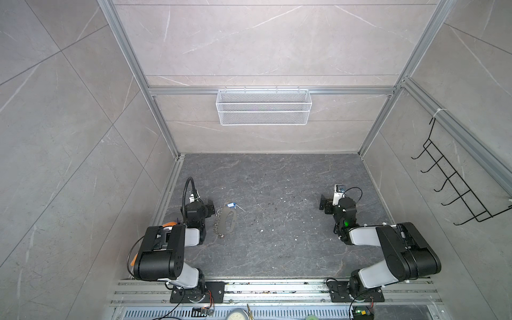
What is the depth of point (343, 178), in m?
1.11
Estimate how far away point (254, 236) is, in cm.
89.3
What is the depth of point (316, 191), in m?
1.05
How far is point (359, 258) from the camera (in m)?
0.83
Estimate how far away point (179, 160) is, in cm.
122.7
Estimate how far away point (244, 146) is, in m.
1.23
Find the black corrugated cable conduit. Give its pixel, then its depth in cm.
(196, 197), 81.4 cm
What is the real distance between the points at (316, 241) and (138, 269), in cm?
69.8
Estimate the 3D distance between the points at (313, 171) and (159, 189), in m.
0.88
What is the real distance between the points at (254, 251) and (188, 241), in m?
0.35
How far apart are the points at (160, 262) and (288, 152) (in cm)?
97.4
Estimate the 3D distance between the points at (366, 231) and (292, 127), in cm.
68.6
